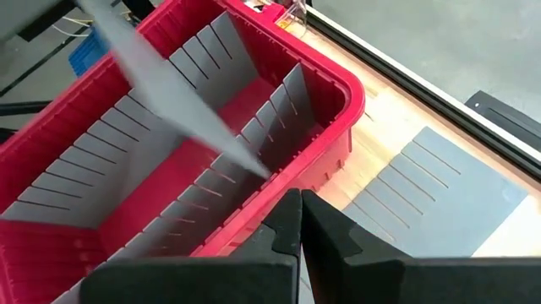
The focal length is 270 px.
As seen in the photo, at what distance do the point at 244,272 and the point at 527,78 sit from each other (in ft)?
5.600

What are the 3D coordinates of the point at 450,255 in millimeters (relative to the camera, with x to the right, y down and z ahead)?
(272, 159, 420)

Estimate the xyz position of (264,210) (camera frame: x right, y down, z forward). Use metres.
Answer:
(-0.014, 0.073, 0.343)

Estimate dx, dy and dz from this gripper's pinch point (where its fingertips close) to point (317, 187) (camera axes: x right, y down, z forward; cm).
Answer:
(6.5, 4.5, 38.3)

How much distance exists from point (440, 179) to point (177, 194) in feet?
1.656

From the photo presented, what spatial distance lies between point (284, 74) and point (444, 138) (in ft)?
1.015

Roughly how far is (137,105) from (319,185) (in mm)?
366

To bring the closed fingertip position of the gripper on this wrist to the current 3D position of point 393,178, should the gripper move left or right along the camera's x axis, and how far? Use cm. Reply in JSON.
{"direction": "right", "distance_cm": 20.0}

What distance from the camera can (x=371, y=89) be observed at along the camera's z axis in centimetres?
56.5

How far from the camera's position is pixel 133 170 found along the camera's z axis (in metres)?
0.582

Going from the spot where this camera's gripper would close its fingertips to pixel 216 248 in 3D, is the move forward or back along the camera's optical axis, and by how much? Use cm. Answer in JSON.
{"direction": "forward", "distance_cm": 21.4}

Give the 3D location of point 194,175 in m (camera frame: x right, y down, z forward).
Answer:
(-0.171, 0.049, 0.585)

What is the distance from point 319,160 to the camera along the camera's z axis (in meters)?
0.388

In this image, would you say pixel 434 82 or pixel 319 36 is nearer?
pixel 319 36

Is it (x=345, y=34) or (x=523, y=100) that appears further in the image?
(x=523, y=100)

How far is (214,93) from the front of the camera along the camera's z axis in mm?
593

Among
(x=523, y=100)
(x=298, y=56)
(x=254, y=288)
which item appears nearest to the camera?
(x=254, y=288)

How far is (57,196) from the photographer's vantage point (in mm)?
493

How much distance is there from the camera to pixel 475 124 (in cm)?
48.0

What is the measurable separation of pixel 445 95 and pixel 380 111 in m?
0.122

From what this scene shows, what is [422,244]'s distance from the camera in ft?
1.430

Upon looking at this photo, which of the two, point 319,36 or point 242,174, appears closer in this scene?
point 242,174

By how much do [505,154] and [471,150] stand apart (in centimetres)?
4.7

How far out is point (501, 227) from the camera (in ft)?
1.365

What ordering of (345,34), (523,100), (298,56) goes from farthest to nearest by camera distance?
(523,100)
(345,34)
(298,56)

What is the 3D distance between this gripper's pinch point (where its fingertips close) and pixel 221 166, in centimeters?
30.2

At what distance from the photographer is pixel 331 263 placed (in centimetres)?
6.5
